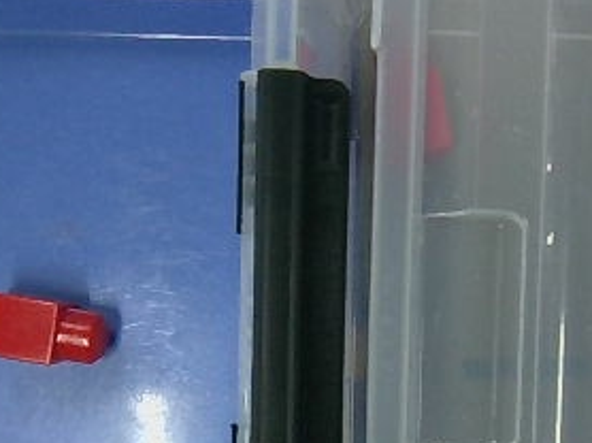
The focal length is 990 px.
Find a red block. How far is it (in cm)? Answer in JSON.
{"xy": [39, 331], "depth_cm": 48.1}
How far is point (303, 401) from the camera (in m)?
0.345
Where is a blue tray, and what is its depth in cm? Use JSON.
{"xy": [1, 128], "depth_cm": 50.6}
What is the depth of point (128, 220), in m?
0.509
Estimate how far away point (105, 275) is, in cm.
51.1
